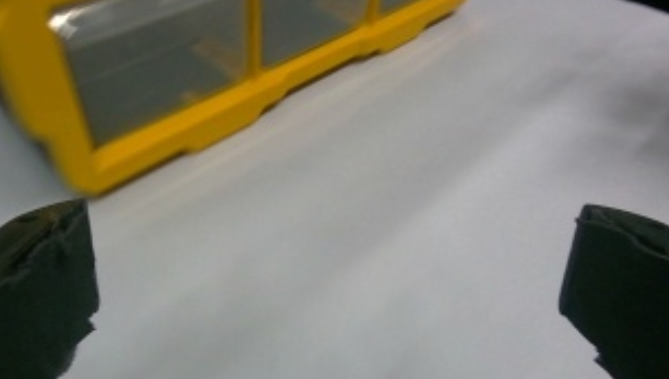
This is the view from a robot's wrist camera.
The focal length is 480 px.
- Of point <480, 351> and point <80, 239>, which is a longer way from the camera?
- Looks like point <480, 351>.
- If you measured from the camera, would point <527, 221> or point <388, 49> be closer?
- The closer one is point <527, 221>.
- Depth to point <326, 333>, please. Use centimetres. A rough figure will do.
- It's about 22cm away.
